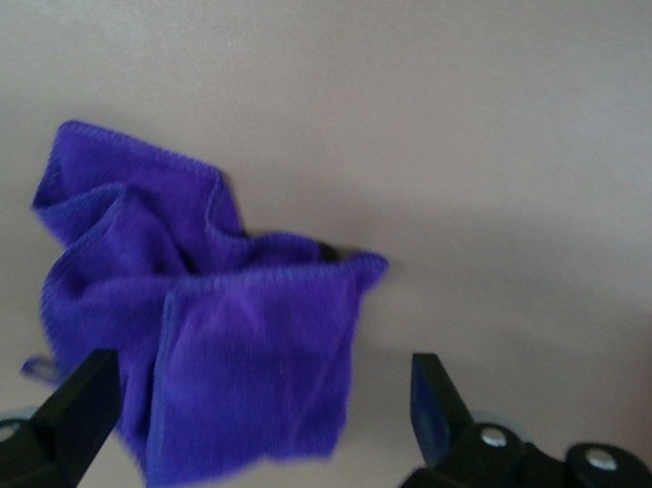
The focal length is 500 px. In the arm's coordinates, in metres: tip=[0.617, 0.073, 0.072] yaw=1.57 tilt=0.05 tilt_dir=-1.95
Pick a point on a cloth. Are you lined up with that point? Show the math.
Cloth: at (229, 326)
Going straight down, the gripper lands at: (279, 320)
Offset right in the picture ≈ -0.020 m
Offset up in the picture ≈ -0.002 m
Picture right, in the arm's axes = (cos(yaw), sin(yaw)) = (cos(1.57), sin(1.57)) = (0.001, 1.000)
Picture up, in the arm's axes = (-sin(yaw), cos(yaw)) = (-1.000, 0.001)
Move = offset right · picture right + offset up · picture up = -0.020 · (0.001, 1.000) + (-0.002) · (-1.000, 0.001) = (0.002, -0.020) m
Goal = tip + move = (0.617, 0.073) + (0.002, -0.020) = (0.619, 0.053) m
Distance to move = √(0.002² + (-0.020)²) = 0.02010 m
Lined up (within 0.02 m)? 0.02010 ≥ 0.02, so no
